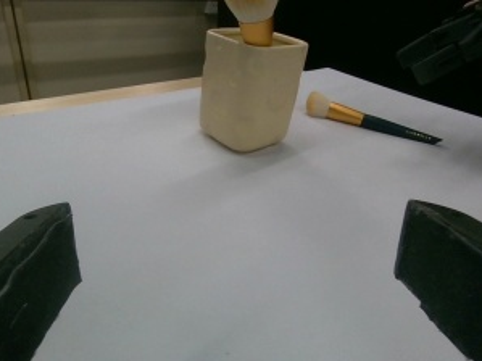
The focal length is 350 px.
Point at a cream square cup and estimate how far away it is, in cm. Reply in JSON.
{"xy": [252, 74], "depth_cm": 31.6}
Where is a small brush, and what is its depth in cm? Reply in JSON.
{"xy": [321, 108], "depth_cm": 47.0}
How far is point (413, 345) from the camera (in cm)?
19.7
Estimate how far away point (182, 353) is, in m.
0.181
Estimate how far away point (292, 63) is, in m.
0.334
